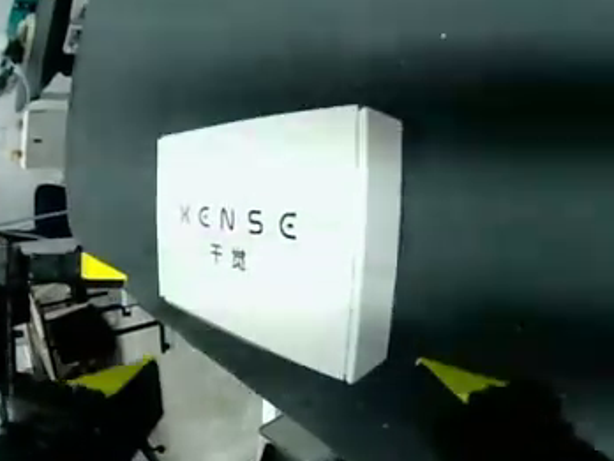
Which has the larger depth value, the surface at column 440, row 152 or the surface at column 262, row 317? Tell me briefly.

The surface at column 262, row 317, I'd say.

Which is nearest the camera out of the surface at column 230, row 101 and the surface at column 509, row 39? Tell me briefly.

The surface at column 509, row 39.

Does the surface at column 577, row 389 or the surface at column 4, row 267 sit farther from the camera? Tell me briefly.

The surface at column 4, row 267 is deeper.

